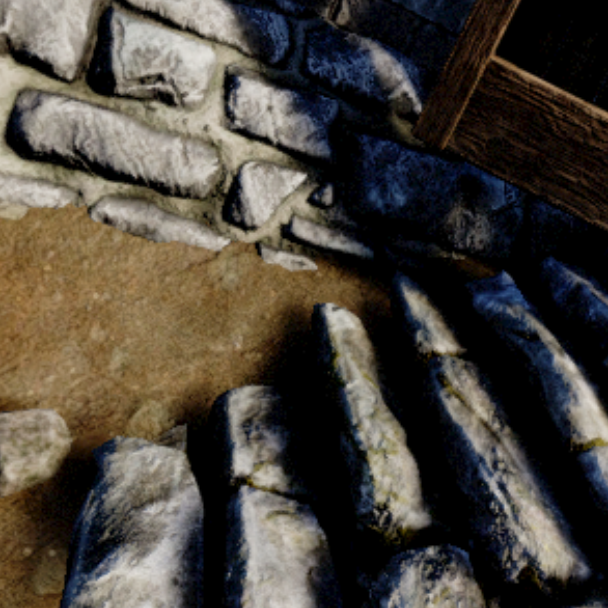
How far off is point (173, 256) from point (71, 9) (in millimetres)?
820

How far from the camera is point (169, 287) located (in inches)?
89.4

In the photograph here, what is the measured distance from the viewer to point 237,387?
2184 mm

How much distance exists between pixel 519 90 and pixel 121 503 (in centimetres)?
164

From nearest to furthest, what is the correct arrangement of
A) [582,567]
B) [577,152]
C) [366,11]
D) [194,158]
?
[582,567]
[577,152]
[194,158]
[366,11]

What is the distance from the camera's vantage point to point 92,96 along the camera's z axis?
214cm

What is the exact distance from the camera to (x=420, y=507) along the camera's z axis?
1.81 meters

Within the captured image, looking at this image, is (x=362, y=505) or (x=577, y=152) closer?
(x=362, y=505)

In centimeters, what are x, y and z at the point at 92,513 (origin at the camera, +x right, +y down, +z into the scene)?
(-45, 45, 168)

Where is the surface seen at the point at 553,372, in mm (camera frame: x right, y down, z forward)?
(802, 217, 2090)

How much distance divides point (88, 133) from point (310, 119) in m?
0.73

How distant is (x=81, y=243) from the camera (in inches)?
86.0

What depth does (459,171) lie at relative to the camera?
8.35 feet

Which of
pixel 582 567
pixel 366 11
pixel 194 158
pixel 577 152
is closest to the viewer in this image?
pixel 582 567

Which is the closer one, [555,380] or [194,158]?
[555,380]

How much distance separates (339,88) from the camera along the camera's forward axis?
244 centimetres

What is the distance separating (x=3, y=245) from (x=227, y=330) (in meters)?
0.70

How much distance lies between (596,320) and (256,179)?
52.2 inches

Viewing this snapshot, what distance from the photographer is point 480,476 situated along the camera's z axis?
179 centimetres

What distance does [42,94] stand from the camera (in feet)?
6.66

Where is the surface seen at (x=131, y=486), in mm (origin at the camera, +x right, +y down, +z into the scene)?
(-392, 417, 1767)

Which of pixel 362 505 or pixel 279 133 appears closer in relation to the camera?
pixel 362 505

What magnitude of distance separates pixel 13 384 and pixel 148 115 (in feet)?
2.86
